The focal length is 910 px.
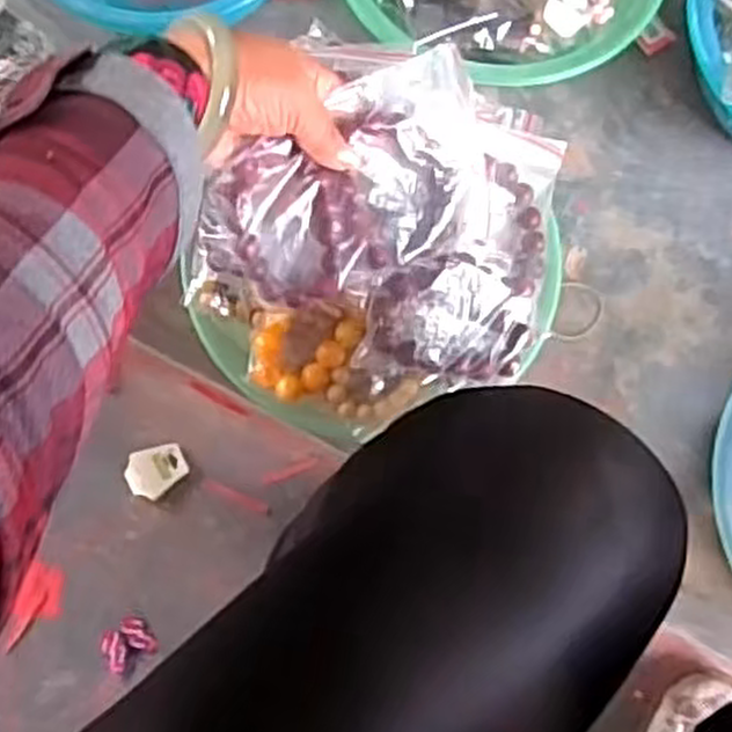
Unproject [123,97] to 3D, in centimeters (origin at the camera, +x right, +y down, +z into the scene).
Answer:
(-10.1, -11.2, 35.8)

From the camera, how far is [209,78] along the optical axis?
1.327ft

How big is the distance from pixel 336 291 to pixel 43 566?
44.5cm

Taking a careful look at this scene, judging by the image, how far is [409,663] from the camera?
1.249 ft

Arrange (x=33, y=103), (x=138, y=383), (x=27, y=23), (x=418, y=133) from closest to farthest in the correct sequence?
(x=33, y=103)
(x=418, y=133)
(x=27, y=23)
(x=138, y=383)

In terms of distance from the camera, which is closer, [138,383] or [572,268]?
[572,268]

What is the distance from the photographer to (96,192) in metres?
0.331

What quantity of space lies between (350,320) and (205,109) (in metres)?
0.180

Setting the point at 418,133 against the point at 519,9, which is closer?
the point at 418,133

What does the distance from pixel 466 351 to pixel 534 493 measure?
174 millimetres

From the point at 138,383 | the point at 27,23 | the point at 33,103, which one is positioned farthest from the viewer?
the point at 138,383

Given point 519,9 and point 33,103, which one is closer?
point 33,103

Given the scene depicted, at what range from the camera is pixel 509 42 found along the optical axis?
64.8cm

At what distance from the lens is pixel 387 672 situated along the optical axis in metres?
0.381

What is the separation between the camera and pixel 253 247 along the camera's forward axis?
48.2 centimetres

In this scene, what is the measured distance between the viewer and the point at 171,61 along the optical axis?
0.384m

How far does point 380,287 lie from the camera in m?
0.530

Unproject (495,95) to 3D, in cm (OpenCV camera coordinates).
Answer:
(9.7, -21.0, 69.5)

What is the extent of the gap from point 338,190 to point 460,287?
9.8 cm

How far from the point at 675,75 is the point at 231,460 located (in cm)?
47.8

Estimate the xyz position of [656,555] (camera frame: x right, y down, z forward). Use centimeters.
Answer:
(11.4, 7.4, 39.2)

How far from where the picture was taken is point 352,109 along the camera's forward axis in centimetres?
48.3

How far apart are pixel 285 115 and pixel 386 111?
79 mm
